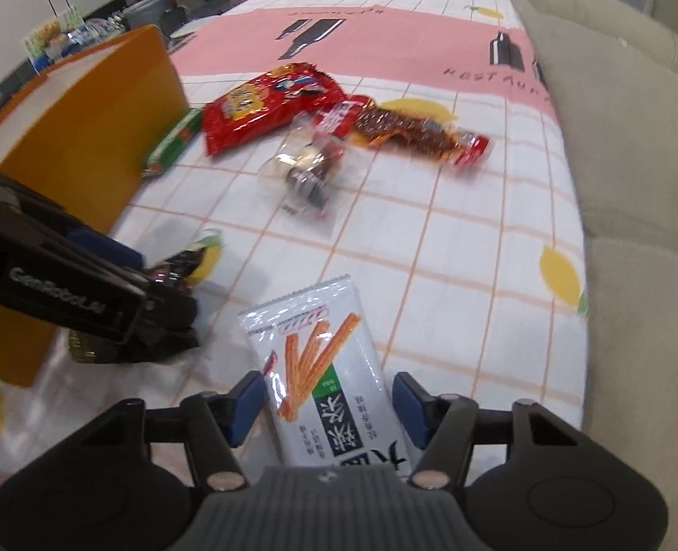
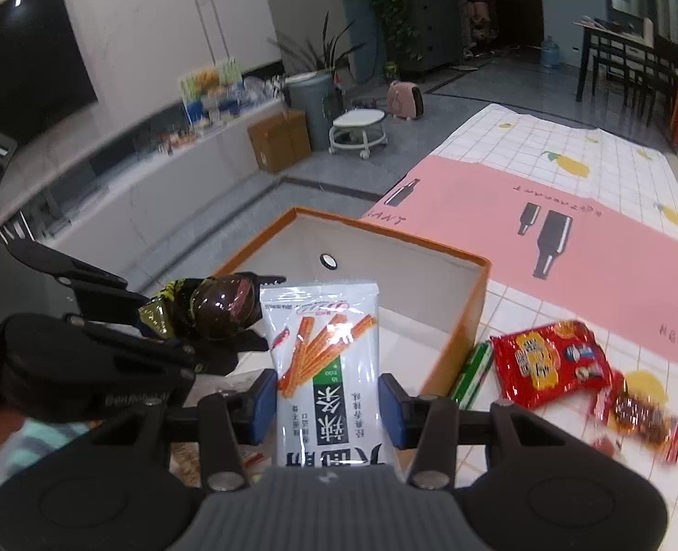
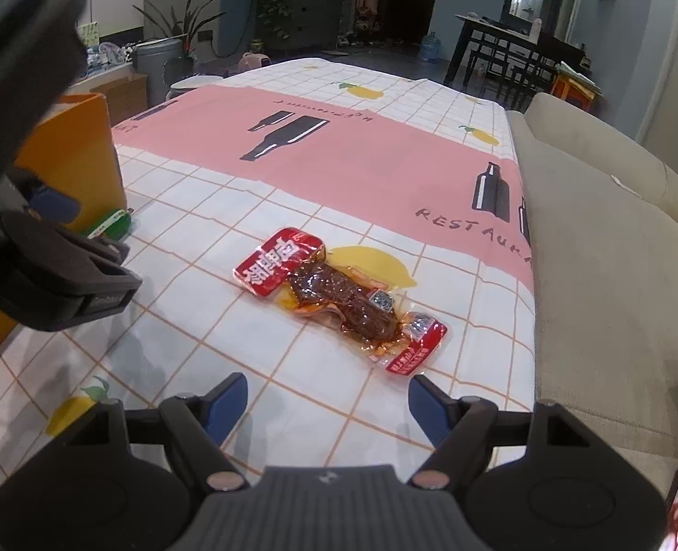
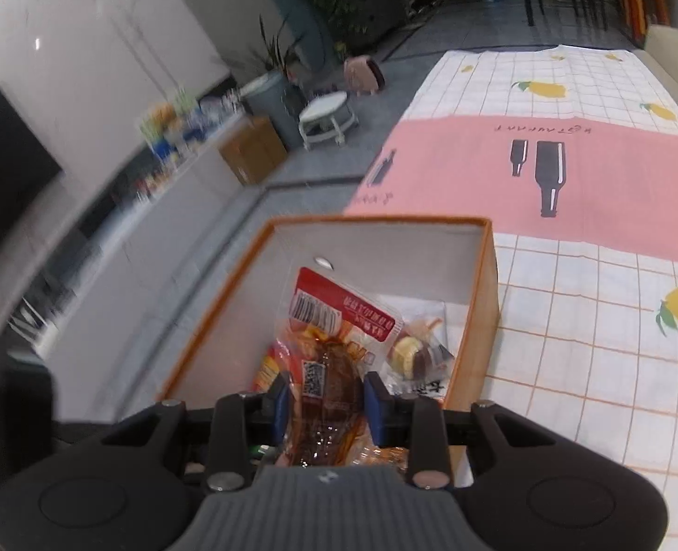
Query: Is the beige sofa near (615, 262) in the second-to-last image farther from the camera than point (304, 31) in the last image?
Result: no
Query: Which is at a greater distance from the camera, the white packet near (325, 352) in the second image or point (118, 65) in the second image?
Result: point (118, 65) in the second image
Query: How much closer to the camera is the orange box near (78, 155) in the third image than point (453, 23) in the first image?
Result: 0.227 metres
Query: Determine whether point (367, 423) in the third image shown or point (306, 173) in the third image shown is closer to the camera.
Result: point (367, 423) in the third image shown
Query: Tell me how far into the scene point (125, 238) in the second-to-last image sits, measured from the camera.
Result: 0.251 metres
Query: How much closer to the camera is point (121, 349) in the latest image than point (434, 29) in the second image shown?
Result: 1.348 metres
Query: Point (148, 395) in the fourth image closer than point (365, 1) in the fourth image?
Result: yes
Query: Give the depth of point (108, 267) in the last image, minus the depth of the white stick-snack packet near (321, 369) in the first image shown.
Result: 1.042 metres
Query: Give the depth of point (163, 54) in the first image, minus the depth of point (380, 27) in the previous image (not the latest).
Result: -4.129 metres
